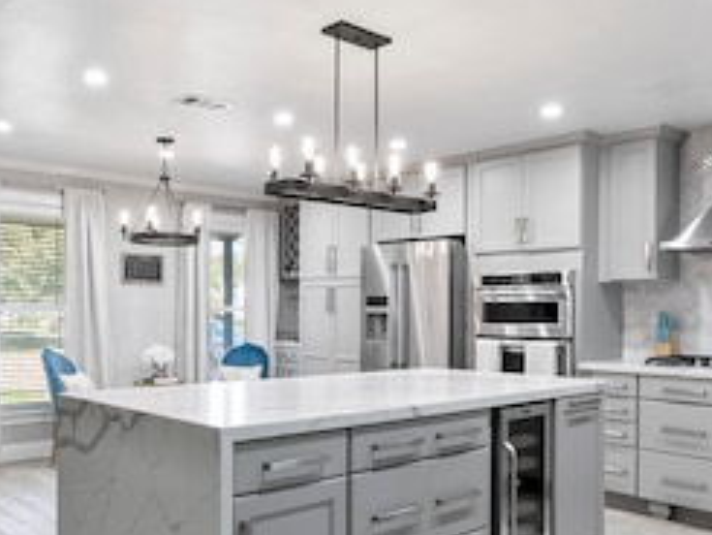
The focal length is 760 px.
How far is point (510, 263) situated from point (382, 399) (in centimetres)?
316

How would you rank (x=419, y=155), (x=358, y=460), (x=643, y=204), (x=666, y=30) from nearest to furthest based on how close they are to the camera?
(x=358, y=460) → (x=666, y=30) → (x=643, y=204) → (x=419, y=155)

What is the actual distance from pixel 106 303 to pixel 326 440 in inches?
179

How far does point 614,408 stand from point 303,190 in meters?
2.92

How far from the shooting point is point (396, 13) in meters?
3.24

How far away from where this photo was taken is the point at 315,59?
12.5ft

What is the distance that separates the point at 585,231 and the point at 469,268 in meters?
0.93

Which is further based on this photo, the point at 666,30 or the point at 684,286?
the point at 684,286

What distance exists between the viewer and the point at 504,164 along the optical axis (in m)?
5.79

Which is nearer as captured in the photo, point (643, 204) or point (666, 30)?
point (666, 30)

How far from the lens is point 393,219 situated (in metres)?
6.42

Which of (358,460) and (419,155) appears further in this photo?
(419,155)

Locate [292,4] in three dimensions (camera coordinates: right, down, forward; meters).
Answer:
(-0.27, -1.05, 3.11)

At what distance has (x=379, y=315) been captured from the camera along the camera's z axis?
631cm

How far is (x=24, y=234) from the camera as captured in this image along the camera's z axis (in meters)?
6.20

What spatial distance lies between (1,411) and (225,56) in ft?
12.7

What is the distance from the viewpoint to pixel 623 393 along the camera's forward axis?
4975 millimetres

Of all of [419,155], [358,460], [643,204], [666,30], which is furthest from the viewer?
[419,155]

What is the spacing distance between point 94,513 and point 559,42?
285cm

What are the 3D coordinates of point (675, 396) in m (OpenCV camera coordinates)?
(1.90, 0.79, 4.75)

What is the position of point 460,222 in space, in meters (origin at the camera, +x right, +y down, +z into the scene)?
(0.78, -0.33, 5.99)

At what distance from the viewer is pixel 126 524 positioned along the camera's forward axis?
7.86ft

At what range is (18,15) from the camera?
318cm
